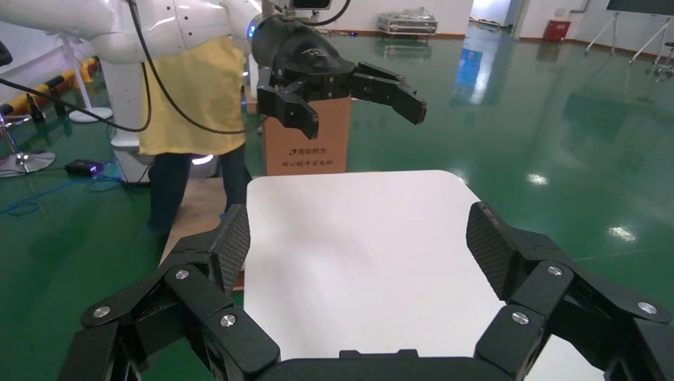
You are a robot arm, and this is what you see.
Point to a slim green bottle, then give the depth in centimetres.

No slim green bottle in view

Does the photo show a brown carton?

Yes

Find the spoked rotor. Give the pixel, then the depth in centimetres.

Not found

